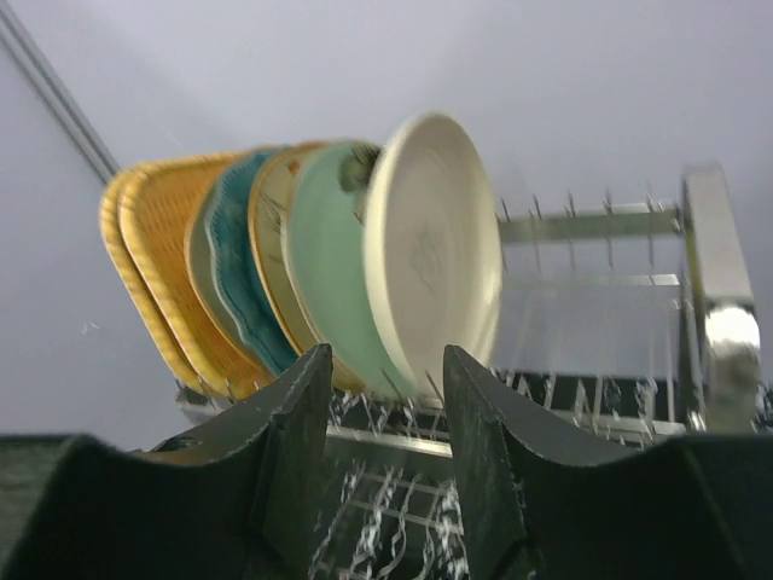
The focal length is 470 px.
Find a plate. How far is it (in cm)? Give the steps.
Location: (323, 228)
Endpoints: (321, 149), (358, 377)
Size in pixels = √((358 − 321)² + (377 − 149)²) = 231 px
True size ≈ 15.7 cm
Depth = focal length × true size ÷ size in pixels = 470 × 15.7 ÷ 231 = 31.9 cm
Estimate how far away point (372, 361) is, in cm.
30.3
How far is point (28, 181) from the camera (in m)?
0.701
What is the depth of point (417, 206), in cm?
32.6
